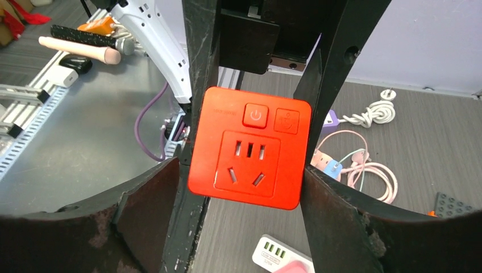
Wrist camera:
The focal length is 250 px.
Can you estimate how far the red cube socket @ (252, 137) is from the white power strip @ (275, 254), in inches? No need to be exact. 15 inches
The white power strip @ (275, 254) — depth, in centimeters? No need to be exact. 43 centimeters
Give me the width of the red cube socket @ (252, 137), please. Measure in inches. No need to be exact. 2 inches
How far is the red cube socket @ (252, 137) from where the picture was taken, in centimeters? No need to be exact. 13 centimeters
